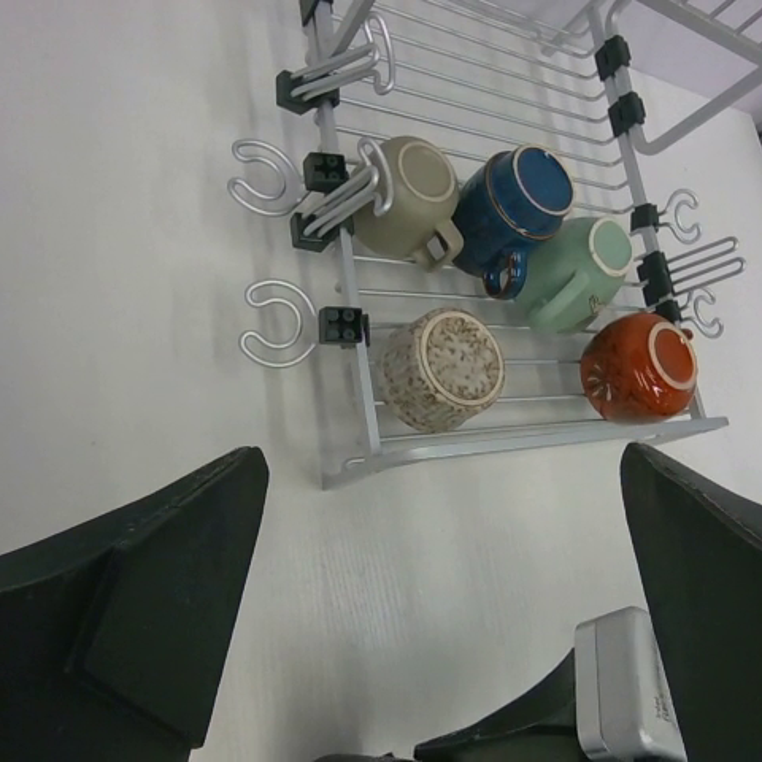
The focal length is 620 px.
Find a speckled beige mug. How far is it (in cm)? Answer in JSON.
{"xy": [440, 364], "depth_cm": 35.4}
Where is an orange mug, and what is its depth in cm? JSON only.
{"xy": [638, 365], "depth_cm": 42.5}
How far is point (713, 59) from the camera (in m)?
0.730
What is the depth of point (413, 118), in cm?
50.9
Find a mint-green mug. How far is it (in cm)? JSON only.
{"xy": [578, 270], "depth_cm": 42.3}
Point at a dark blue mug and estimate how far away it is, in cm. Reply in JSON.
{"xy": [515, 205], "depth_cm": 37.7}
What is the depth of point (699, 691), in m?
0.104
